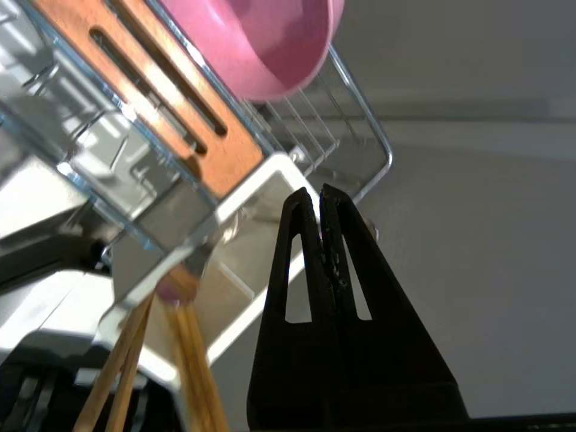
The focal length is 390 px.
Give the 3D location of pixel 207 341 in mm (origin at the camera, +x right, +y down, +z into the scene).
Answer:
(-57, 89, 281)

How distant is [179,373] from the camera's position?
0.272 m

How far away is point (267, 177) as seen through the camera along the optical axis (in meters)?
0.254

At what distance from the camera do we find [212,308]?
29.4 cm

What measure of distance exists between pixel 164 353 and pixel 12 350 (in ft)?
1.248

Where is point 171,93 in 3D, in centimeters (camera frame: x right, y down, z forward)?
(-6.7, -7.1, 22.9)

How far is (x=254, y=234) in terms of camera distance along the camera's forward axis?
1.047ft

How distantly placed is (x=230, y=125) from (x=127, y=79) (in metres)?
0.062

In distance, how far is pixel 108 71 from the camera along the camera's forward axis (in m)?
0.213

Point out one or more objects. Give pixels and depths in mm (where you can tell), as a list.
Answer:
- bowl [267, 54]
- chopsticks [192, 354]: 271 mm

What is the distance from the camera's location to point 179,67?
8.71 inches

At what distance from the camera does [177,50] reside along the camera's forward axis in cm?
21.9

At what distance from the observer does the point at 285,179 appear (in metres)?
0.261
